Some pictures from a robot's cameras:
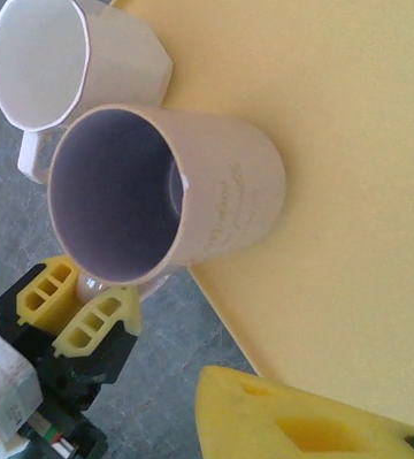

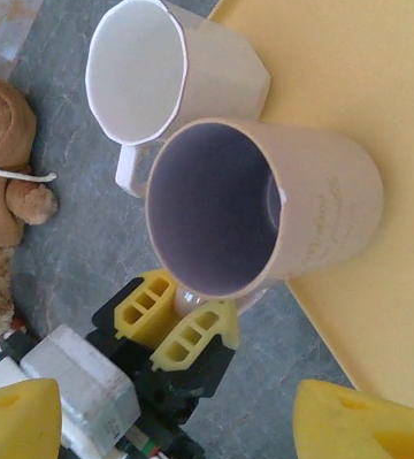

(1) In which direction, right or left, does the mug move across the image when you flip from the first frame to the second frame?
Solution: Right.
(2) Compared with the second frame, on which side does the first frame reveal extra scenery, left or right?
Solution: Right.
